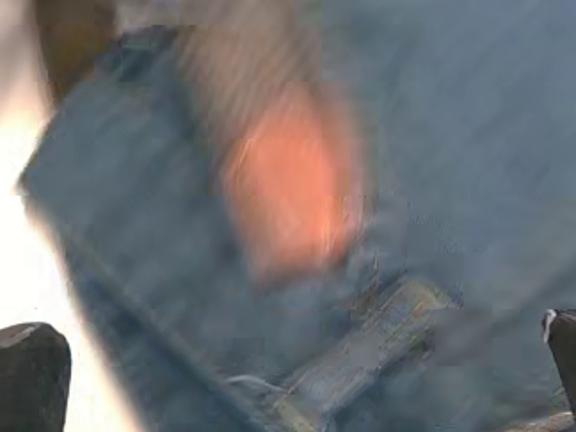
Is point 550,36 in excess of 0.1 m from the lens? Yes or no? yes
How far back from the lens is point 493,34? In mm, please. 251 mm
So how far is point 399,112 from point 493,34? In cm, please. 5 cm
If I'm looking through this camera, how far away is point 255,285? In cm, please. 19 cm
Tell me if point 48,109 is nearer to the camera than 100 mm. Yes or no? no
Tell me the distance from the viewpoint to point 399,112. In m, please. 0.23 m
